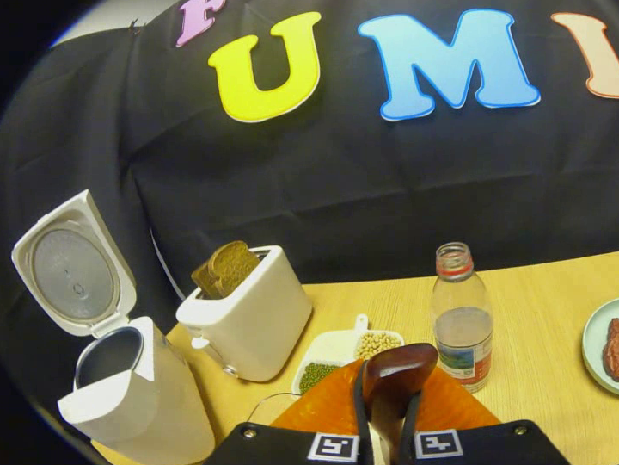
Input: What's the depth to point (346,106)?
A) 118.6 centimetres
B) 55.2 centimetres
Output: B
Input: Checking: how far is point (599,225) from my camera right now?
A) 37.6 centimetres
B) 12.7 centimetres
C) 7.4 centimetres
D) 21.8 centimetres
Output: A
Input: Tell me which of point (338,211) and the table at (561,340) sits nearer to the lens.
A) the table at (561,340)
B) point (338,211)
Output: A
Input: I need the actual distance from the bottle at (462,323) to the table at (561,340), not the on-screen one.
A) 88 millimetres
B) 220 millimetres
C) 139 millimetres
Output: B
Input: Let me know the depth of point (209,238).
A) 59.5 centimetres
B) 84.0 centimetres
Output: B
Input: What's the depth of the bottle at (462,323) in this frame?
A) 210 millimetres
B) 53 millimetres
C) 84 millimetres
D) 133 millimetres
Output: A
